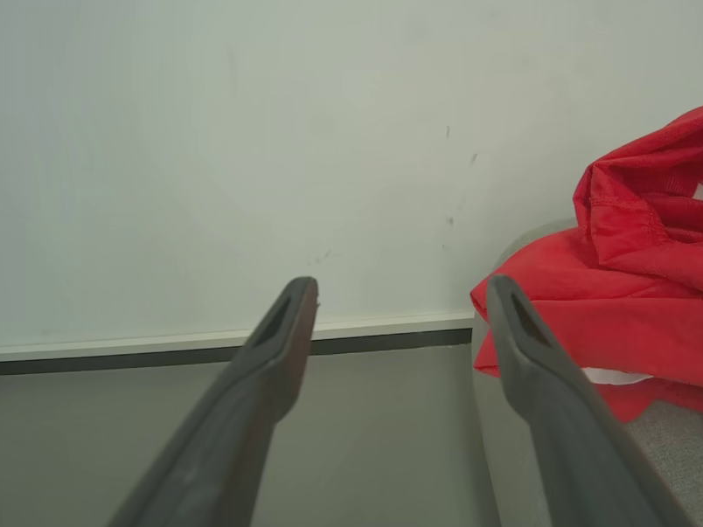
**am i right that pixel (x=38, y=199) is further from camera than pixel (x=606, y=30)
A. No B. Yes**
B

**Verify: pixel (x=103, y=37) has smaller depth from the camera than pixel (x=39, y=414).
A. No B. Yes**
B

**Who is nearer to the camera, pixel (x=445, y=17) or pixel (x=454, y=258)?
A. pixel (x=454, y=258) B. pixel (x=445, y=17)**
B

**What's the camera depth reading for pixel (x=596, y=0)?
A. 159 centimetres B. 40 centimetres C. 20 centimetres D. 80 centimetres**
B

